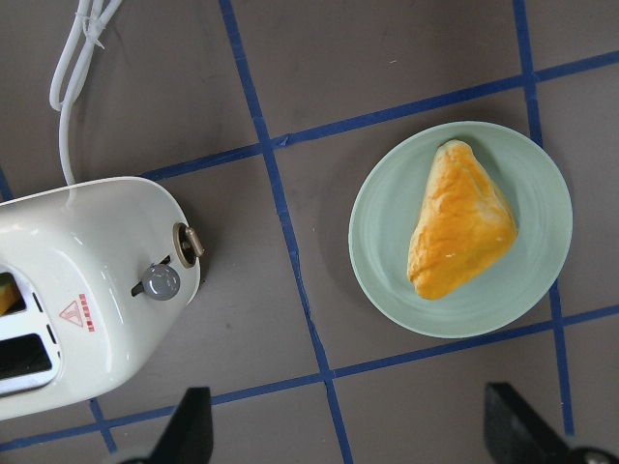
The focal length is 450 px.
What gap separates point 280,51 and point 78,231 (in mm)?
222

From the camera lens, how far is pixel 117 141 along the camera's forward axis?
40.2 cm

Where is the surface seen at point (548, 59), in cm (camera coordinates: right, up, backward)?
(20.2, 14.7, -38.5)

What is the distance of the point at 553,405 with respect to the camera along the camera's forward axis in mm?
472

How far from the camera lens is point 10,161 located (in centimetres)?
40.6

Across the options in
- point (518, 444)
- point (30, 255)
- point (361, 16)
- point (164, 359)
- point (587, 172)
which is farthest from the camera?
point (164, 359)

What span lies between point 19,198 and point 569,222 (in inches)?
19.91

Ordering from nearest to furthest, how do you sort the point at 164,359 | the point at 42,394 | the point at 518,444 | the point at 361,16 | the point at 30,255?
1. the point at 518,444
2. the point at 30,255
3. the point at 42,394
4. the point at 361,16
5. the point at 164,359

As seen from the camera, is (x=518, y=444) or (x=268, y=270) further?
(x=268, y=270)

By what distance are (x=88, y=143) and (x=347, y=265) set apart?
0.862 feet

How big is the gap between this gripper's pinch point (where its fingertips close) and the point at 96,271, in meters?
0.181

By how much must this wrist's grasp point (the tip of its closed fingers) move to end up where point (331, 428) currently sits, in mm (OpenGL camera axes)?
(6, -154, -319)

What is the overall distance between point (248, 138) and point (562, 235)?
0.301 meters

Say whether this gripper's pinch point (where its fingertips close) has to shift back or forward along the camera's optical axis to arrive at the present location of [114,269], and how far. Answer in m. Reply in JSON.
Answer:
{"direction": "forward", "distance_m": 0.116}

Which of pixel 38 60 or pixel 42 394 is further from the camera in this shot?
pixel 38 60

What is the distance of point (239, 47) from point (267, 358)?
0.297m

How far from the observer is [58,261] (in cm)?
26.2

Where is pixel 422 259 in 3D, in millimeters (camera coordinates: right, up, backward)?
(94, -27, -394)

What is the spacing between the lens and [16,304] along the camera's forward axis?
0.278 meters

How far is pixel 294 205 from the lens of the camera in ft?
1.368

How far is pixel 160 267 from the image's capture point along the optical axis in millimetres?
288

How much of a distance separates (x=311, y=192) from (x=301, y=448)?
0.280m

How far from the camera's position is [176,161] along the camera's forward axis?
406 millimetres

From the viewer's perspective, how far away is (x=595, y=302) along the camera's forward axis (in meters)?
0.442

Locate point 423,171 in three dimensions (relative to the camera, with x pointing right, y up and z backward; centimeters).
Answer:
(9.7, 5.2, -40.3)

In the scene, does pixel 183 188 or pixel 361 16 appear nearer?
pixel 361 16

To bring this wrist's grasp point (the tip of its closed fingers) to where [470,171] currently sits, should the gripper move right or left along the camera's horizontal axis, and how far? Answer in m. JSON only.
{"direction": "right", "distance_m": 0.121}
